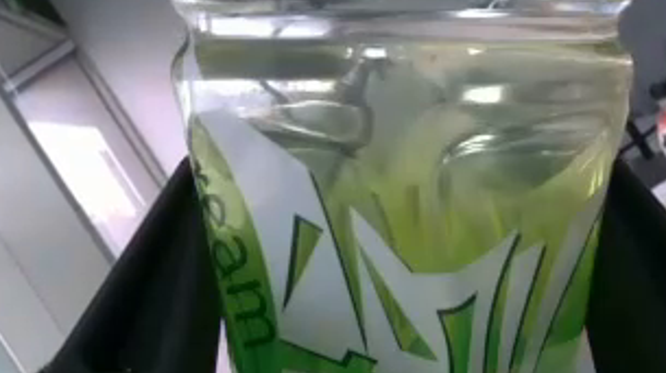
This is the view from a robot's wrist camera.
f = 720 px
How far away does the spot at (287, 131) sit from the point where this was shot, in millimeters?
Around 86 millimeters.
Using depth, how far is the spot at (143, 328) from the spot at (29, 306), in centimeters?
Around 328.7 centimeters.
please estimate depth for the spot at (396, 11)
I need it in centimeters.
Around 8.5 centimeters.
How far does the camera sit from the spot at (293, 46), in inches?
Around 3.4 inches.
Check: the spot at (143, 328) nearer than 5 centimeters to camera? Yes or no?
No.
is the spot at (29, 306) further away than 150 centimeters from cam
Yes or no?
Yes.
